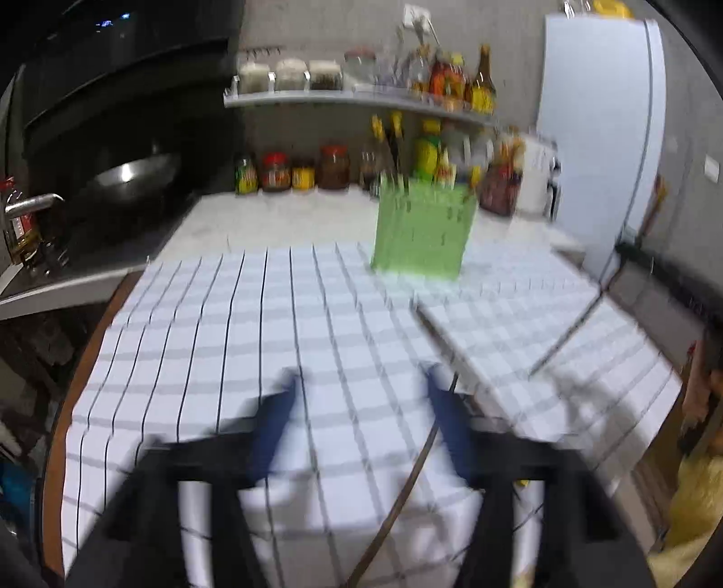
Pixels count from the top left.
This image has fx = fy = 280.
How far is the loose chopstick at pixel 407,489 from me, looking through this camera?
[1] 17.8 cm
[2] 4.6 cm
[3] 7.2 cm
[4] 11.3 cm
1
How far off is the spot at 262,496 from whoever took this picture?
[1] 28.1 cm
[2] 9.2 cm
[3] 49.0 cm
[4] 16.1 cm
4
Find the depth of the spot at 341,393.
[1] 13.9 cm
[2] 24.7 cm
2
So which is further, the spot at 372,289 or the spot at 350,425?
[1] the spot at 372,289
[2] the spot at 350,425
1
Report the depth value at the spot at 299,471.
[1] 18.2 cm
[2] 32.0 cm
1
Which is closest to the camera between the spot at 345,114 and the spot at 226,102?
[1] the spot at 226,102
[2] the spot at 345,114
1
